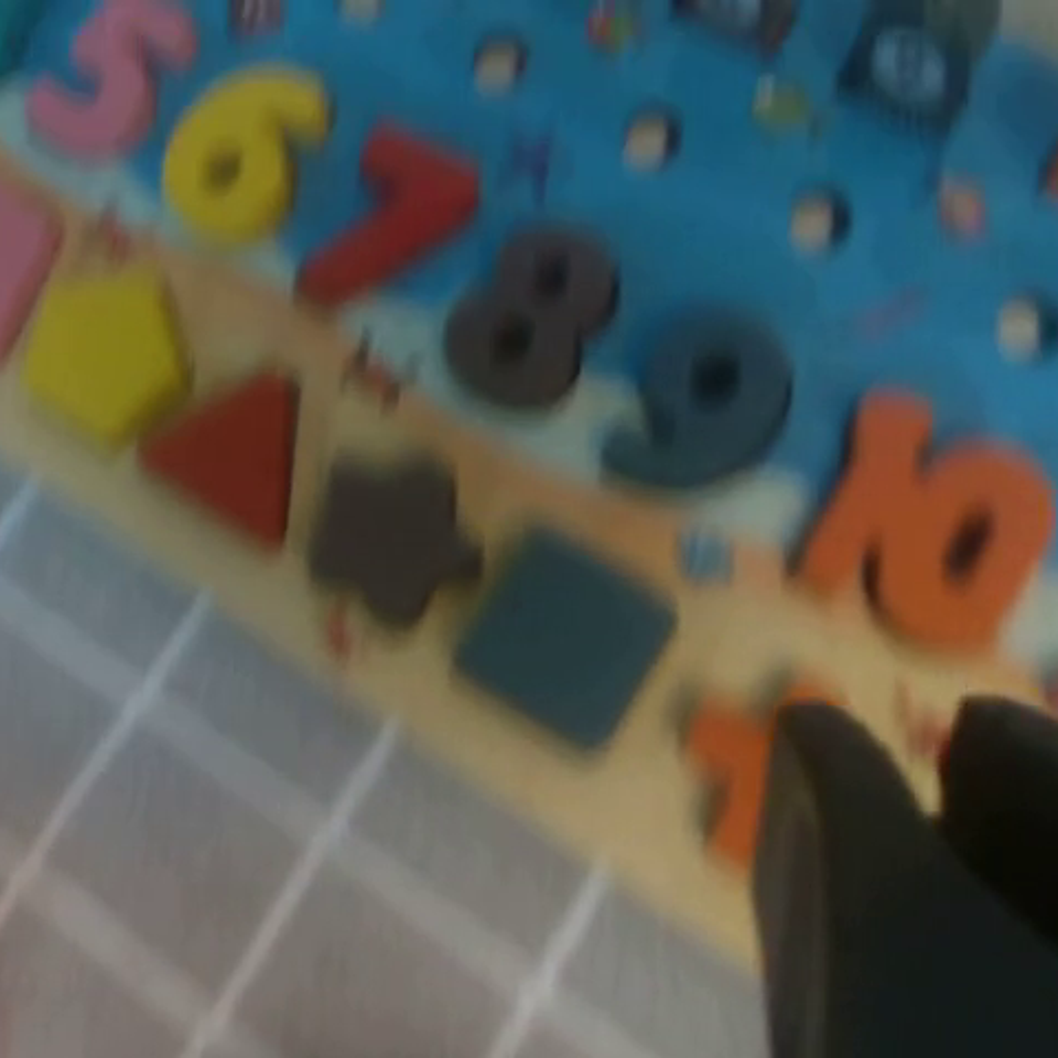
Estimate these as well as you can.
Q: how wide would u say the dark blue square is
A: About 36 millimeters.
Q: Guess how far the orange plus is from the lens.
A: About 249 millimeters.
